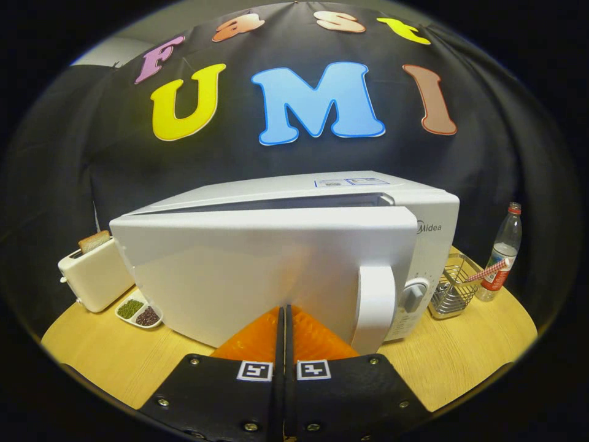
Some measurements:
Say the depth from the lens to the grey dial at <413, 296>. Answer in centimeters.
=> 16.3 centimeters
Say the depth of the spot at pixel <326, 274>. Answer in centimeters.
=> 12.1 centimeters
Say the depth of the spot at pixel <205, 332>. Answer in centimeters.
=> 20.1 centimeters
